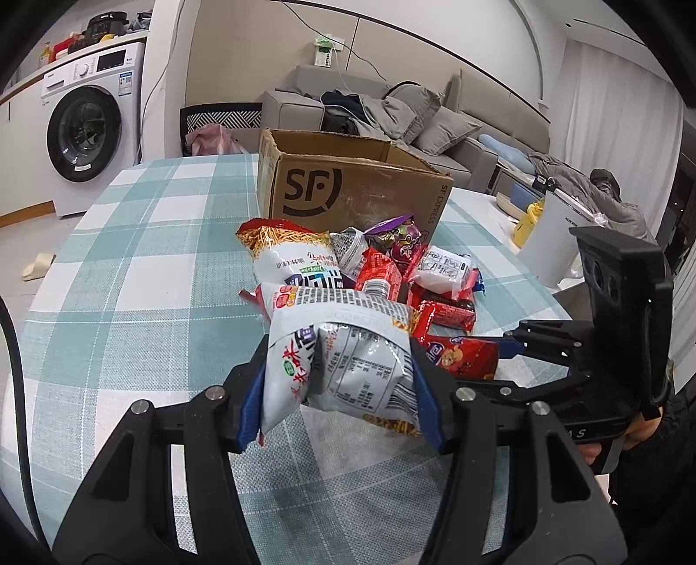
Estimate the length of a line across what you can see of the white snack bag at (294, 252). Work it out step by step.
Physical size ≈ 6.3 cm
Edge pixels: (248, 249), (335, 256)
Size in pixels = sqrt((335 - 248)^2 + (256 - 249)^2) = 87 px
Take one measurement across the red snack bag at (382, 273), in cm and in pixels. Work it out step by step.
Physical size ≈ 3.4 cm
Edge pixels: (361, 268), (401, 279)
Size in pixels = sqrt((401 - 361)^2 + (279 - 268)^2) = 41 px
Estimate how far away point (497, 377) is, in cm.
20.7
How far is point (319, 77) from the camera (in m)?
1.39
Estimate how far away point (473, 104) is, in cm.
182.0
